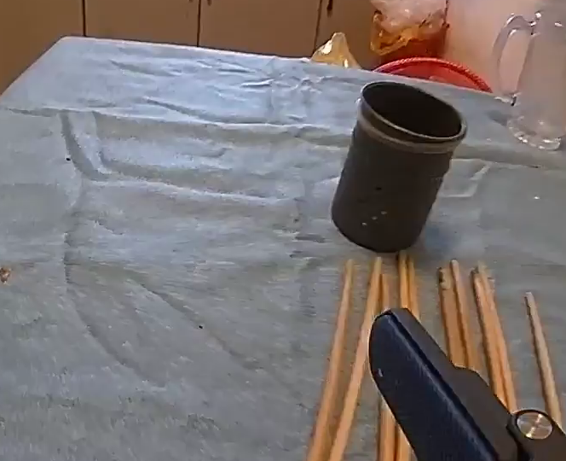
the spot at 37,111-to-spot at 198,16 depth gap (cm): 102.7
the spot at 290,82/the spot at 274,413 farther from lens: spot at 290,82
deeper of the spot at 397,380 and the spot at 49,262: spot at 49,262
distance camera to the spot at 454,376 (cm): 9.4
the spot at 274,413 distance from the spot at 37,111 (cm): 37.5
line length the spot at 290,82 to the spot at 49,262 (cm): 38.8
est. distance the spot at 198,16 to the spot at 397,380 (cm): 156.6
